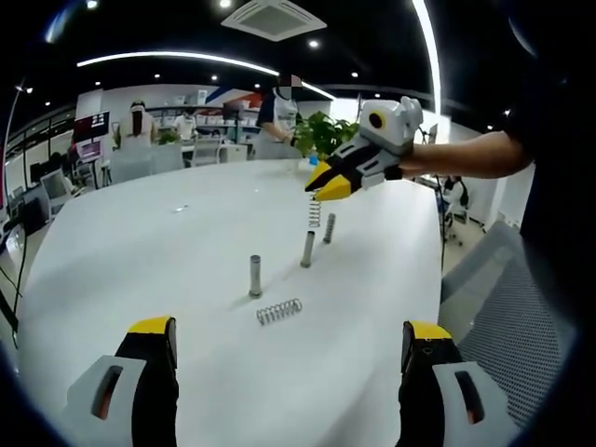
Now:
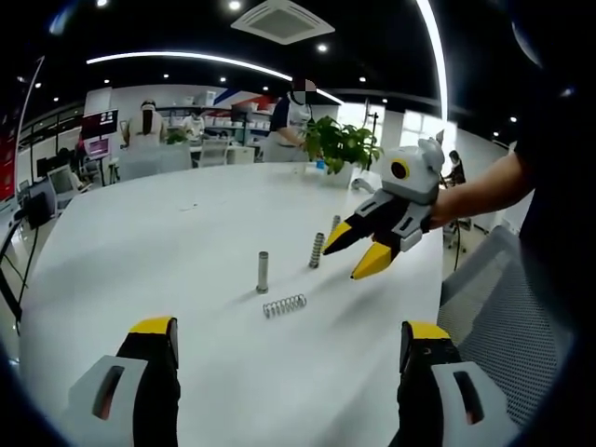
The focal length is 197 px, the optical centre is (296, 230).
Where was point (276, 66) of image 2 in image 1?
[267, 63]
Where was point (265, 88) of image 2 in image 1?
[257, 86]
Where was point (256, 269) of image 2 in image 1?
[248, 274]
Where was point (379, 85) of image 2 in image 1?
[372, 80]
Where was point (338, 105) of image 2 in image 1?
[330, 101]
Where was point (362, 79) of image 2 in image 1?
[354, 74]
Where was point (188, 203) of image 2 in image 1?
[179, 204]
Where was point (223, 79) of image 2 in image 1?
[214, 78]
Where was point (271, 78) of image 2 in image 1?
[262, 75]
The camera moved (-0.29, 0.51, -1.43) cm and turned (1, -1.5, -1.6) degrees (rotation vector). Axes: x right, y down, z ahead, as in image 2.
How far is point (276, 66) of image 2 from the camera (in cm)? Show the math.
Match in image 1: (267, 63)
Lens distortion: too large to triangulate
Estimated depth ≈ 357.0 cm
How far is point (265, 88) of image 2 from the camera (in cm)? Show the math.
Match in image 1: (257, 86)
Lens distortion: too large to triangulate
Estimated depth ≈ 455.4 cm
